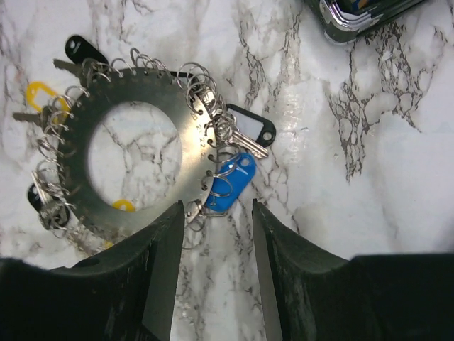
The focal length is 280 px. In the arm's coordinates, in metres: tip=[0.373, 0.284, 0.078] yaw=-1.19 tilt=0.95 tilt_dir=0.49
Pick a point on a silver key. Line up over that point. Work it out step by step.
Silver key: pixel (238, 138)
Where the gripper would land: (232, 204)
Offset right in the image ≈ 0.004 m
Offset up in the image ≈ 0.049 m
Image right, in the arm's axes = (cos(yaw), sin(yaw)) = (cos(-1.19), sin(-1.19)) = (0.372, -0.928)
Image up, in the arm's axes = (-sin(yaw), cos(yaw)) = (0.928, 0.372)
Move = offset right × image right + offset up × image up = 0.004 × (0.372, -0.928) + 0.049 × (0.928, 0.372) = (0.047, 0.015) m
Goal = tip + move = (0.373, 0.284) + (0.047, 0.015) = (0.420, 0.299) m
Length of the move = √(0.047² + 0.015²) = 0.049 m
Lined up to begin with (within 0.02 m)? 0.049 ≥ 0.02, so no
